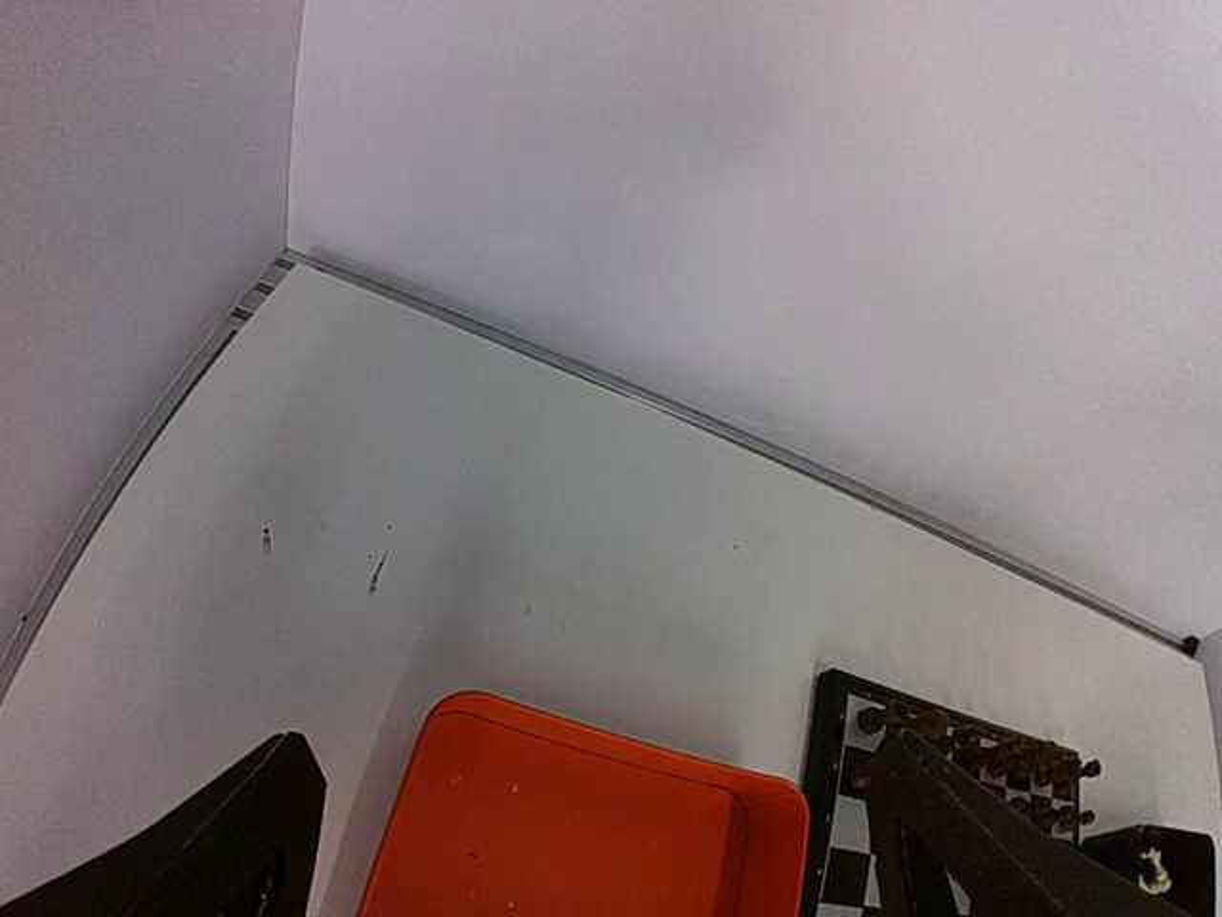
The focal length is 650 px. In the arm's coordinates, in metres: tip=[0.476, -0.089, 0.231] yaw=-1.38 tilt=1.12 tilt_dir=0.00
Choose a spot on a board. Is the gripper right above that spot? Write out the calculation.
Board: at (842, 883)
Spot straight below the gripper: (415, 830)
Offset right in the picture ≈ 0.229 m
Offset up in the picture ≈ -0.033 m
Picture right, in the arm's axes = (cos(yaw), sin(yaw)) = (cos(-1.38), sin(-1.38)) = (0.190, -0.982)
Picture up, in the arm's axes = (-sin(yaw), cos(yaw)) = (0.982, 0.190)
Move = offset right × picture right + offset up × picture up = 0.229 × (0.190, -0.982) + (-0.033) × (0.982, 0.190) = (0.011, -0.231) m
Goal = tip + move = (0.476, -0.089) + (0.011, -0.231) = (0.487, -0.320) m
Distance to move = √(0.011² + (-0.231)²) = 0.231 m
Lined up (within 0.02 m)? 0.231 ≥ 0.02, so no
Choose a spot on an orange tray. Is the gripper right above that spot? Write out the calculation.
Orange tray: at (527, 810)
Spot straight below the gripper: (415, 830)
Offset right in the picture ≈ 0.053 m
Offset up in the picture ≈ 0.015 m
Picture right, in the arm's axes = (cos(yaw), sin(yaw)) = (cos(-1.38), sin(-1.38)) = (0.190, -0.982)
Picture up, in the arm's axes = (-sin(yaw), cos(yaw)) = (0.982, 0.190)
Move = offset right × picture right + offset up × picture up = 0.053 × (0.190, -0.982) + 0.015 × (0.982, 0.190) = (0.025, -0.049) m
Goal = tip + move = (0.476, -0.089) + (0.025, -0.049) = (0.501, -0.138) m
Distance to move = √(0.025² + (-0.049)²) = 0.055 m
Lined up (within 0.02 m)? 0.055 ≥ 0.02, so no
